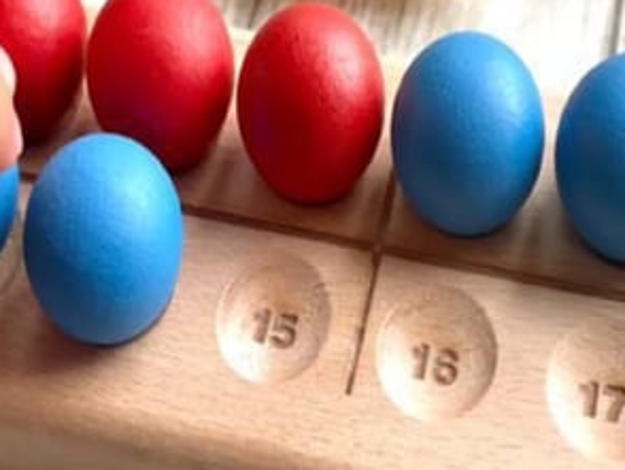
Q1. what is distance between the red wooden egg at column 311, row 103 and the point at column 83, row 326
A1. approx. 39mm

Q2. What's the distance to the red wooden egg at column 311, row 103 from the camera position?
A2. approx. 292mm

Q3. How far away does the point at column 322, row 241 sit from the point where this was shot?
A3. approx. 299mm

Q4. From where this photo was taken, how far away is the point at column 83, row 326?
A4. approx. 284mm

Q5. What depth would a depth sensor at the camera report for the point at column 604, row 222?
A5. approx. 287mm

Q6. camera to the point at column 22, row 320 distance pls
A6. approx. 294mm

